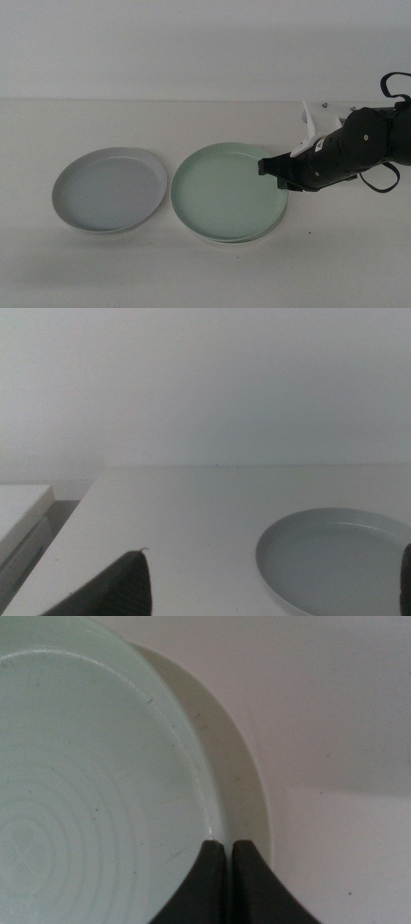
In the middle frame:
In this picture, how far from the camera is the grey bowl at (345, 567)? Answer in centimetres. Leave out the unit.

40.6

Side offset from my fingertips to the grey bowl at (345, 567)? Answer in centimetres. Leave out the unit. Positive means right.

7.7

